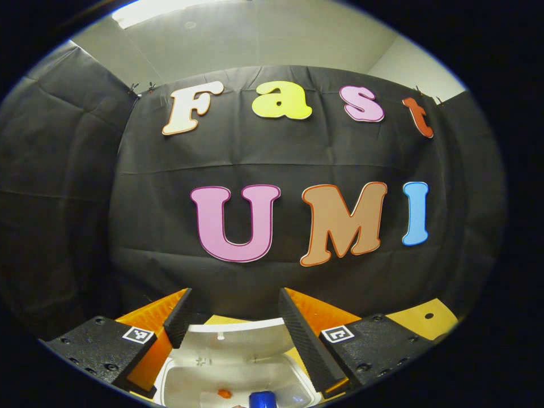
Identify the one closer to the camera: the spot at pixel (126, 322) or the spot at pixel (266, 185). the spot at pixel (126, 322)
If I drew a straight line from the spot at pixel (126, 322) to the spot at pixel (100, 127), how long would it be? 78.9 cm
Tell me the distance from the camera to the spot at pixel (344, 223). 56.2 cm
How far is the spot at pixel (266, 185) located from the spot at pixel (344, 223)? 29.6 cm
